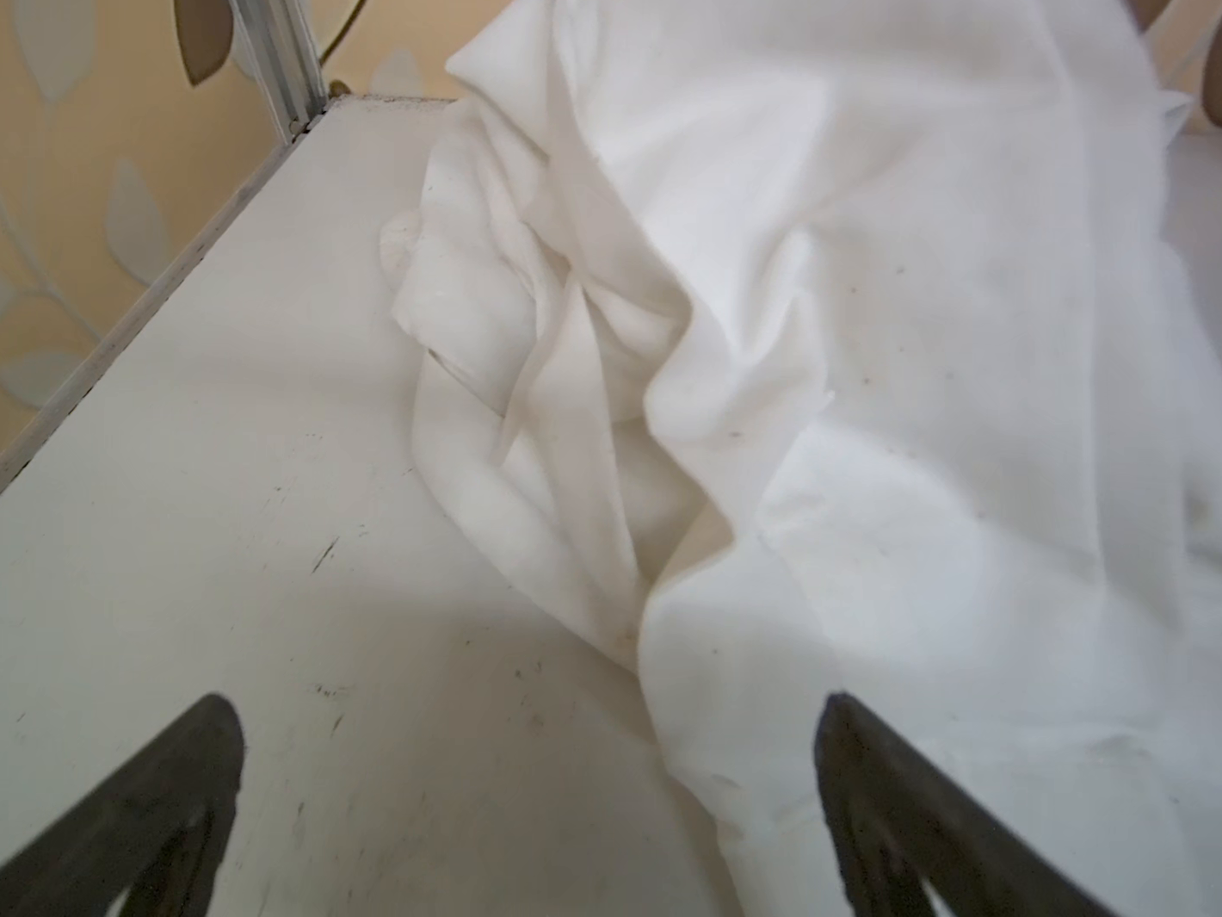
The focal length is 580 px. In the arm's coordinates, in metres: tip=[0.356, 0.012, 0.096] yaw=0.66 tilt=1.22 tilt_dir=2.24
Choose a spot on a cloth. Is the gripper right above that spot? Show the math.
Cloth: at (833, 419)
Spot straight below the gripper: (536, 829)
Error right in the picture: about 0.076 m
Error up in the picture: about 0.066 m
Picture right, in the arm's axes = (cos(yaw), sin(yaw)) = (cos(0.66), sin(0.66)) = (0.790, 0.613)
Picture up, in the arm's axes = (-sin(yaw), cos(yaw)) = (-0.613, 0.790)
Move = error right * picture right + error up * picture up = 0.076 * (0.790, 0.613) + 0.066 * (-0.613, 0.790) = (0.020, 0.099) m
New position = tip + move = (0.356, 0.012) + (0.020, 0.099) = (0.376, 0.111) m
Length of the move = sqrt(0.020^2 + 0.099^2) = 0.101 m
Lined up (within 0.02 m)? 0.101 >= 0.02, so no
